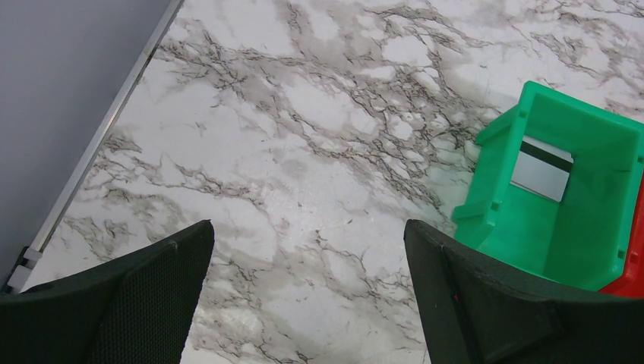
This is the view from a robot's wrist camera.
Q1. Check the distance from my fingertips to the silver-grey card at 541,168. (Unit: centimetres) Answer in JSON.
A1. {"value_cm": 32.5}

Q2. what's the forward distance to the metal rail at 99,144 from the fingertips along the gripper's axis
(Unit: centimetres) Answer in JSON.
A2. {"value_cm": 18.0}

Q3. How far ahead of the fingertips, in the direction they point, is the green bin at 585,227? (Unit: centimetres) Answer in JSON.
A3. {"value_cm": 8.4}

